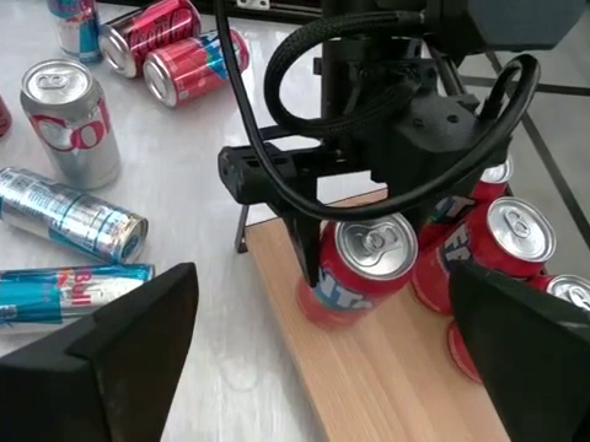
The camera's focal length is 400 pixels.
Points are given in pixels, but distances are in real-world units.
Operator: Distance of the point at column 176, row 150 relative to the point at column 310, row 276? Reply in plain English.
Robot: I get 271 mm.
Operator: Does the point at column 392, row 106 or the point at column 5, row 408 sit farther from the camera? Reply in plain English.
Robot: It would be the point at column 392, row 106.
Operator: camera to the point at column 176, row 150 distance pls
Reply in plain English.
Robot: Estimated at 467 mm.
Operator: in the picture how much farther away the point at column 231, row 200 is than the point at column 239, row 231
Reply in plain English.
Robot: About 63 mm further away.
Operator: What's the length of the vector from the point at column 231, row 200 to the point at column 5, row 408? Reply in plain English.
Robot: I'd say 413 mm.
